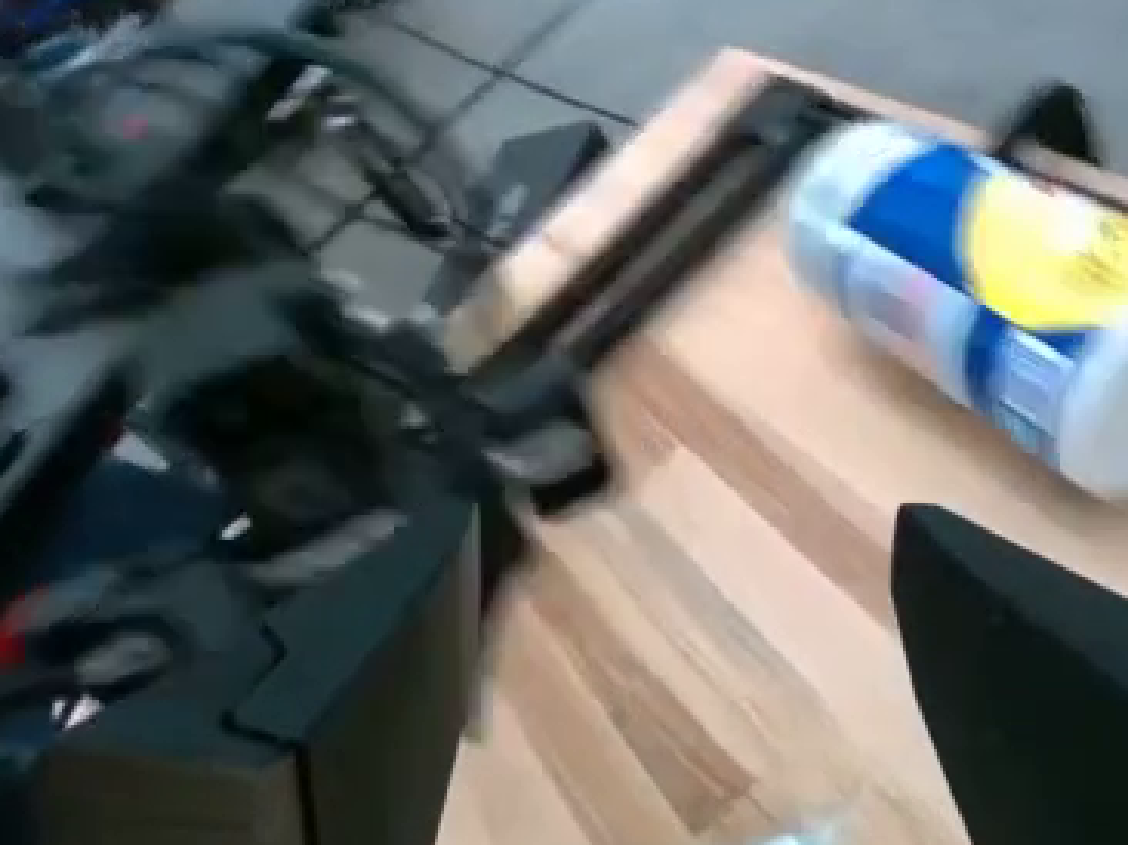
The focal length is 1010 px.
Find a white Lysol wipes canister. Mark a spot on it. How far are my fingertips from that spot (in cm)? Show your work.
Where the fingertips would meet: at (691, 544), depth ≈ 10.9 cm
White Lysol wipes canister: at (1080, 325), depth ≈ 38.9 cm
Forward = object depth - fingertip depth = 38.9 - 10.9 = 28.0 cm
Right of the fingertips ≈ 17.8 cm
Down from the fingertips ≈ -3.7 cm
Straight-line distance = √(forward² + right² + down²) = √(28.0² + 17.8² + (-3.7)²) = 33.4 cm
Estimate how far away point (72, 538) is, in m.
1.493
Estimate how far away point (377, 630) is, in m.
0.075
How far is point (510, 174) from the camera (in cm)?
213.1
